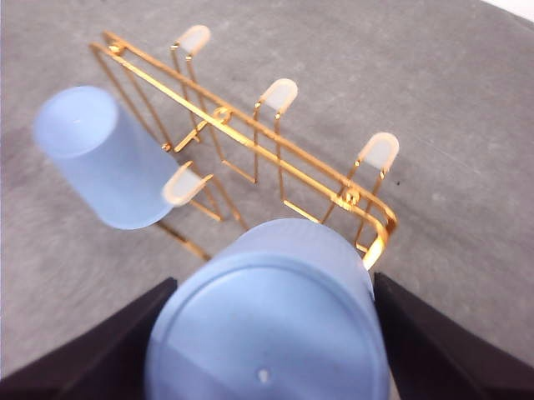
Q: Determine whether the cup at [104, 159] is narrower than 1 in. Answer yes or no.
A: no
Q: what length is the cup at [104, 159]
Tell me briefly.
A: 5 in, roughly.
